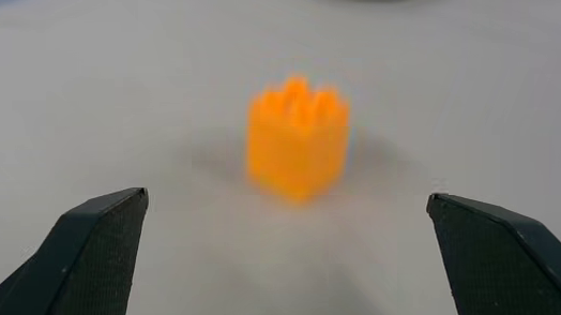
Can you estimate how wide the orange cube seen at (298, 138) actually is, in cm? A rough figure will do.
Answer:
The orange cube seen at (298, 138): about 5 centimeters.
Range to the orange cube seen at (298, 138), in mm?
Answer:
Its depth is about 188 millimeters.
